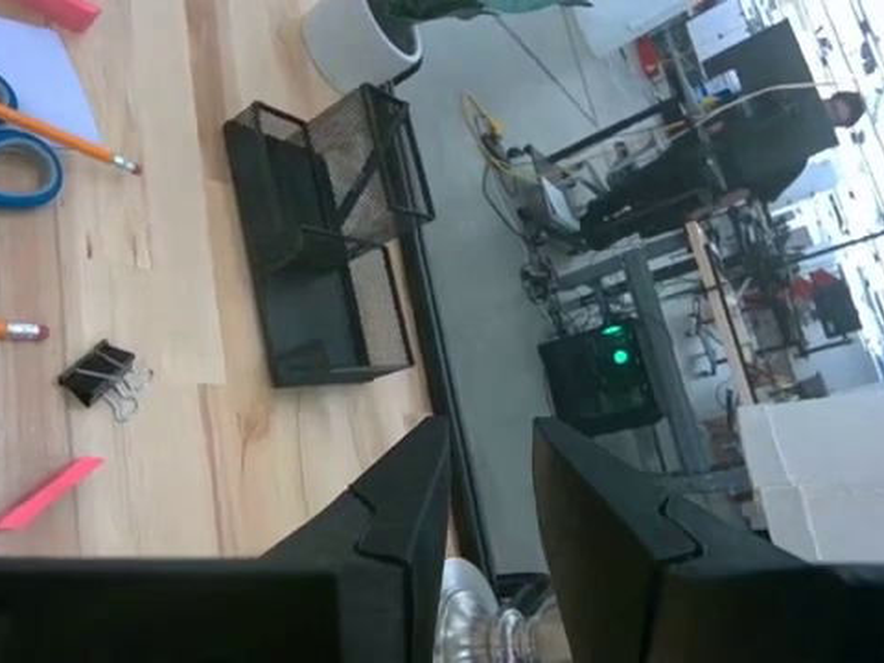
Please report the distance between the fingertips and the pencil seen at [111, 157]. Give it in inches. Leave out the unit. 13.1
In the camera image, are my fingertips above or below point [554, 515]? above
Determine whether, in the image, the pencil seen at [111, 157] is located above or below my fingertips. above
